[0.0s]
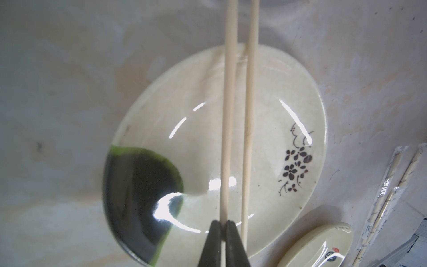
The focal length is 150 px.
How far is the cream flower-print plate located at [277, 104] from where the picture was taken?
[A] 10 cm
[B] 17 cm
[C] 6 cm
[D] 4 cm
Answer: [A]
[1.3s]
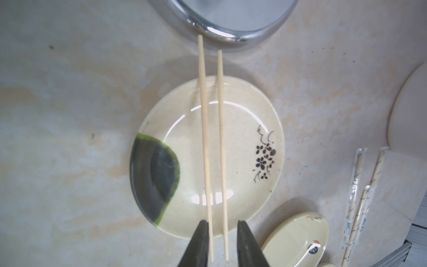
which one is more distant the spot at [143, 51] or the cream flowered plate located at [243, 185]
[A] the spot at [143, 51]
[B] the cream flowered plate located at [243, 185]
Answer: [B]
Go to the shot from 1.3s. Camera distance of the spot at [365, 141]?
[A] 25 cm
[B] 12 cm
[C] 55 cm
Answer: [A]
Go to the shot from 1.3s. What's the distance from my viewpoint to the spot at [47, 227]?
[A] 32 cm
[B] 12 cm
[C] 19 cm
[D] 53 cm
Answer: [B]
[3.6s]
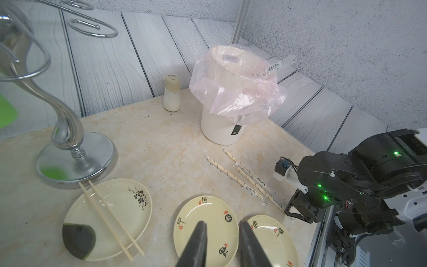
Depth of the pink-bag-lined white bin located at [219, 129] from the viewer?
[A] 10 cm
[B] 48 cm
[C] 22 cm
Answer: [B]
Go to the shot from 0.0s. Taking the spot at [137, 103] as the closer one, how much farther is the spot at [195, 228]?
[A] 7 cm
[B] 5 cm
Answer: [B]
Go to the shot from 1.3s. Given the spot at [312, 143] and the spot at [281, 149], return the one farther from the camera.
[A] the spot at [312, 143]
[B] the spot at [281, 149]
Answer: [A]
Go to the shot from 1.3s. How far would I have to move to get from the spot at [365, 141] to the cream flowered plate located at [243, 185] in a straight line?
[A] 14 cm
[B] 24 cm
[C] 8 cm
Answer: [B]
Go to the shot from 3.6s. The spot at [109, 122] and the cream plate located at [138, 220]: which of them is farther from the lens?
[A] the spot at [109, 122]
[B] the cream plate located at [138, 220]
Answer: [A]
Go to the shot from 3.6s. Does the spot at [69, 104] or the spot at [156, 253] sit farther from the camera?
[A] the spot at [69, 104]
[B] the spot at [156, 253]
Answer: [A]
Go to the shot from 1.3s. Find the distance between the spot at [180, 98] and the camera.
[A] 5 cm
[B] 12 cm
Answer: [B]
